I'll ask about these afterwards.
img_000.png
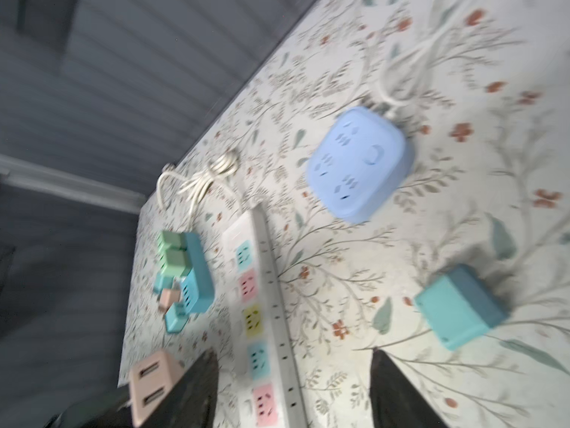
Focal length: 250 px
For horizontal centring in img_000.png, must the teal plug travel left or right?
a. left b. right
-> a.
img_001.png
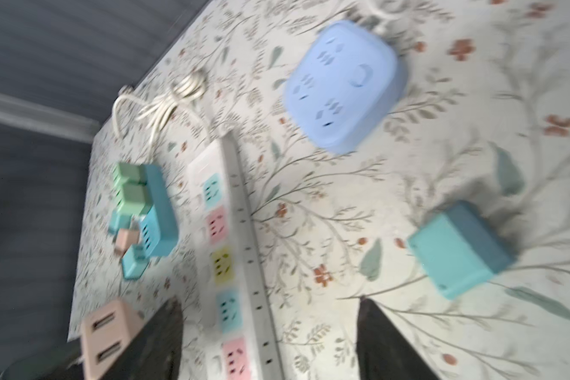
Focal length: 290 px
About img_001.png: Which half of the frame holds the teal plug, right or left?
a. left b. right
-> b.
